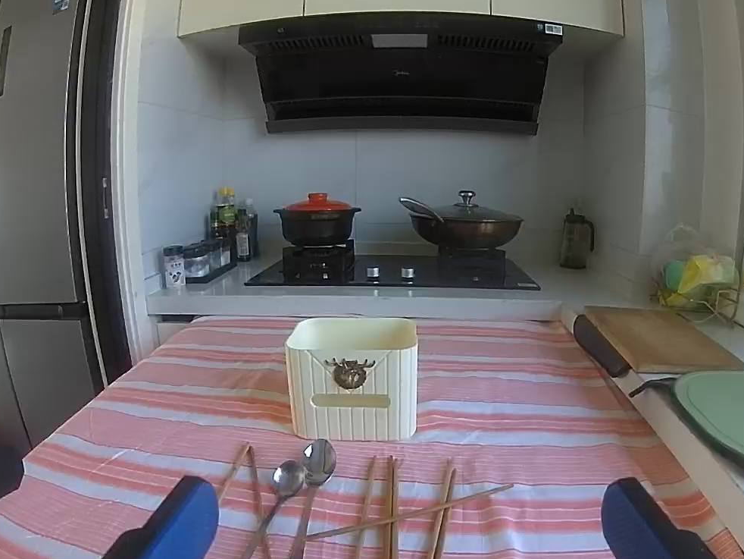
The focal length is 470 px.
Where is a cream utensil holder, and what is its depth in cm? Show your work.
Pixel: (350, 372)
Edge pixels: (288, 379), (416, 379)
Span in pixels = 416 - 288 = 128 px
Physical span ≈ 15.7 cm
Distance = focal length · physical span / span in pixels = 470 · 15.7 / 128 = 57.6 cm
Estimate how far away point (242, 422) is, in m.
0.612
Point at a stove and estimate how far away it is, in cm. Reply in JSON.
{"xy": [304, 265], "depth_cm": 126.8}
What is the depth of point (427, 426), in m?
0.619
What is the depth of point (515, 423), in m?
0.627
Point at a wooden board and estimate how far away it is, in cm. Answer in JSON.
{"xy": [653, 340], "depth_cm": 73.0}
